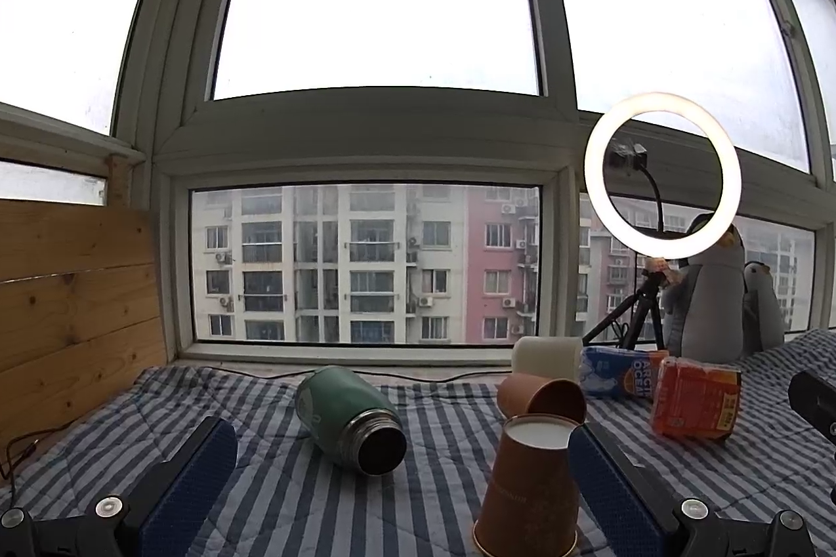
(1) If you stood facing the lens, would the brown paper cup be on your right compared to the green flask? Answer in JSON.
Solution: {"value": "no"}
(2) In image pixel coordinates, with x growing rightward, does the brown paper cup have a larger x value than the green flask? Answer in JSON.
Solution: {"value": "yes"}
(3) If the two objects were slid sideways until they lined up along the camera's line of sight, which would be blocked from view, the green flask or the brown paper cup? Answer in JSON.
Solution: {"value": "the green flask"}
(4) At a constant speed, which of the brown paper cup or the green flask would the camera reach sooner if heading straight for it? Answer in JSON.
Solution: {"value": "the brown paper cup"}
